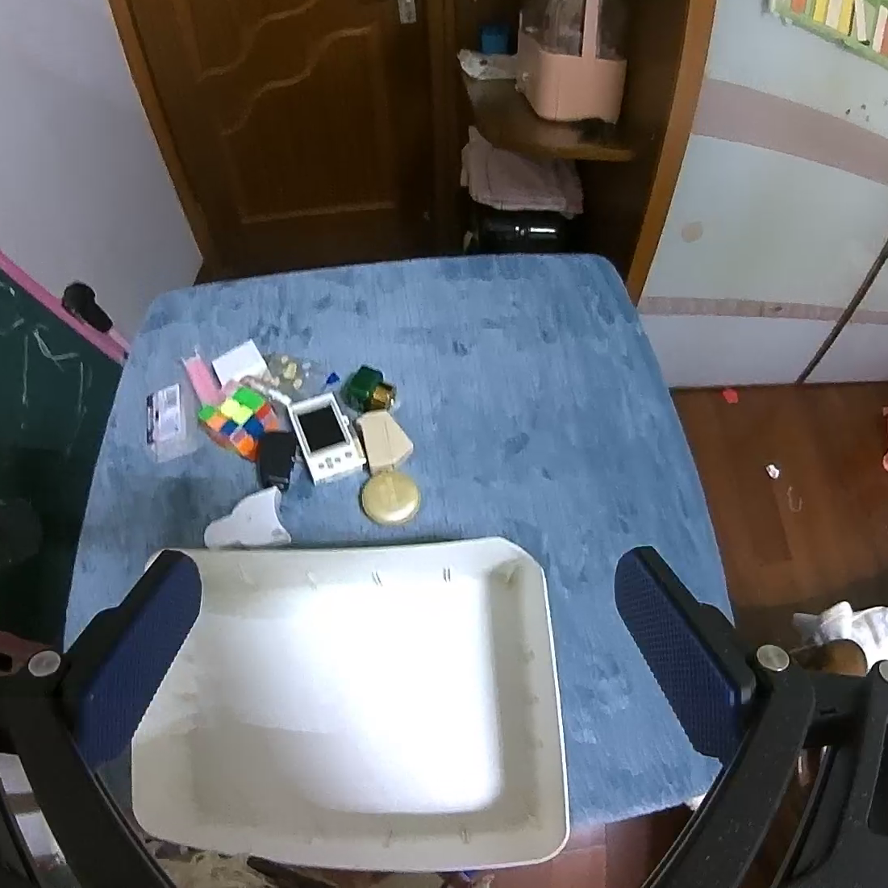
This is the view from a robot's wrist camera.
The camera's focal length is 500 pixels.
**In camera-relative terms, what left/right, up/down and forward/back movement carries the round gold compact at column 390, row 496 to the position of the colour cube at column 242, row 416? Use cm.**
14.3 centimetres to the left, 7.1 centimetres up and 1.7 centimetres forward.

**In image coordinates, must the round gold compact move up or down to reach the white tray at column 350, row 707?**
Down.

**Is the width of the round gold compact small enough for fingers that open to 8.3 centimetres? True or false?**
True.

